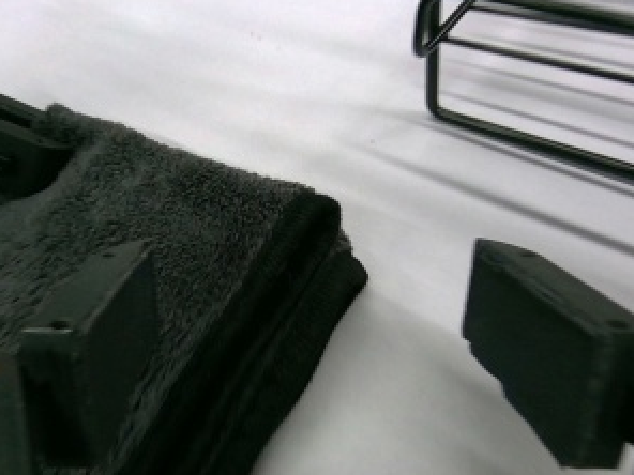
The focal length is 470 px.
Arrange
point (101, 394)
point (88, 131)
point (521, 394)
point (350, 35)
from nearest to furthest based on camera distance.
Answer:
point (101, 394)
point (521, 394)
point (88, 131)
point (350, 35)

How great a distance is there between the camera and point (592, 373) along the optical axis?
0.234 ft

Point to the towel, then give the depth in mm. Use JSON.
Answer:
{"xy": [187, 225], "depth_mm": 136}

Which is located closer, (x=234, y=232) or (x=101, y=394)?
(x=101, y=394)

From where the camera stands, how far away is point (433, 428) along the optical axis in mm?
118

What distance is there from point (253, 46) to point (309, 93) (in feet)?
0.164

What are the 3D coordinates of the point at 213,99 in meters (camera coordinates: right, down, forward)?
(-0.047, -0.062, 0.206)

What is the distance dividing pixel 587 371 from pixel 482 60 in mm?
151

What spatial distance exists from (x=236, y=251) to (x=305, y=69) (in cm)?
11.5

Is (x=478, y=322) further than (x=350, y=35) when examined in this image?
No

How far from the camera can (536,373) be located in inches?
3.24

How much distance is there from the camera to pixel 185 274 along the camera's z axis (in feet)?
0.416

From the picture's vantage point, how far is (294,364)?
0.122 meters

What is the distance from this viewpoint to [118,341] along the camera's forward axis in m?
0.071

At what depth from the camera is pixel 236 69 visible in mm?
216

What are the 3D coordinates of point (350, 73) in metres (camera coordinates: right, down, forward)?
(0.014, -0.070, 0.200)

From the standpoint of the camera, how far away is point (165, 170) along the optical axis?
15.1cm

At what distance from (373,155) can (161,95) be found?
110 mm
